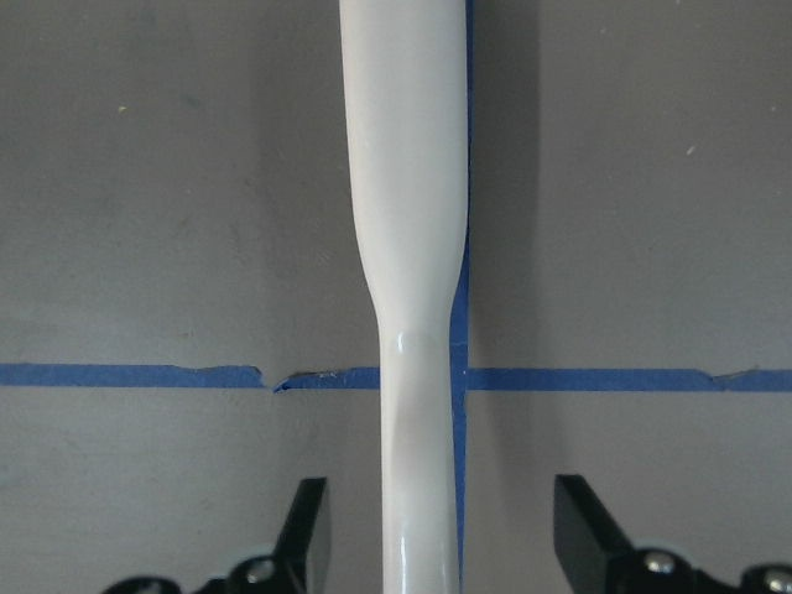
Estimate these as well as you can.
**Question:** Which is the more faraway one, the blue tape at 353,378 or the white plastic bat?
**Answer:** The blue tape.

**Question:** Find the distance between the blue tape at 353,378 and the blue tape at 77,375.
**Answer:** Best guess: 120 millimetres.

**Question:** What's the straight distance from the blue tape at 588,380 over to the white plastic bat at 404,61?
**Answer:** 149 millimetres

